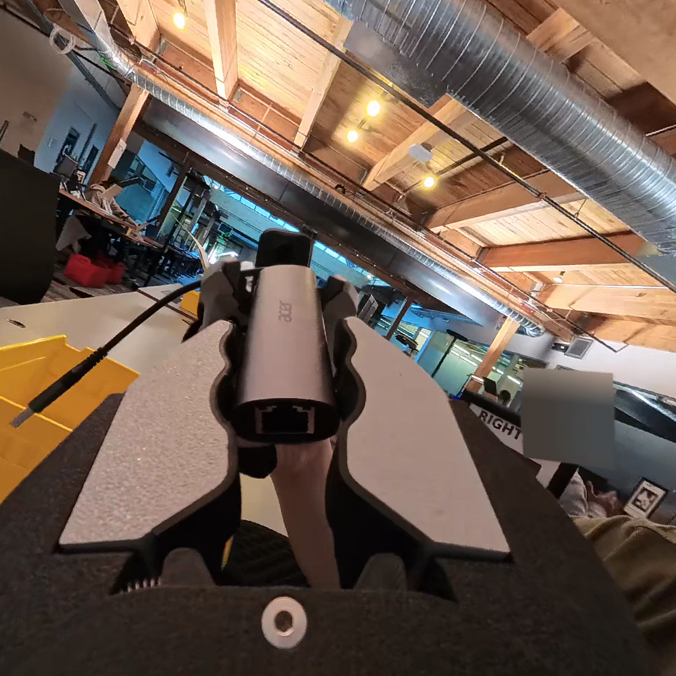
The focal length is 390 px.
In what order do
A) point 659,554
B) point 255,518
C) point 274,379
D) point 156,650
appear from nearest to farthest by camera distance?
point 156,650 < point 274,379 < point 659,554 < point 255,518

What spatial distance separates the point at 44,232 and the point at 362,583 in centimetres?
170.5

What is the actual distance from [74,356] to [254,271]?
41.3cm

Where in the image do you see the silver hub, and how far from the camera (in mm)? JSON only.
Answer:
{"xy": [284, 363], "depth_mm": 117}

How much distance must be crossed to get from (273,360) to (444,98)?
453.8 cm

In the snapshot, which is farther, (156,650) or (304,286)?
(304,286)

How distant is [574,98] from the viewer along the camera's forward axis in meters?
2.44

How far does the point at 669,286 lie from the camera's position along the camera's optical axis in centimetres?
441.6

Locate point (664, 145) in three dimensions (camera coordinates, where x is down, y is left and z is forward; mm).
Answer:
(-1410, -2351, 3302)

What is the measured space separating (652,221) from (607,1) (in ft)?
4.83

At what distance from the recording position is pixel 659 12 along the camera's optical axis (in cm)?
205.1

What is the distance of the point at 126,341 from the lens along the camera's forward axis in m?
1.01

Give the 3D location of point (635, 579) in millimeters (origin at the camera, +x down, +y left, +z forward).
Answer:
(199, -238, 350)

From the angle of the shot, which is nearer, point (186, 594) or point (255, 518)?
point (186, 594)

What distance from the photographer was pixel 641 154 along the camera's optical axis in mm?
2619

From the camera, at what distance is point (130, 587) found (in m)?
0.06

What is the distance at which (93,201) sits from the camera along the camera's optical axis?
3.97 m

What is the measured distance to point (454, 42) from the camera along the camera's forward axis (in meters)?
2.25
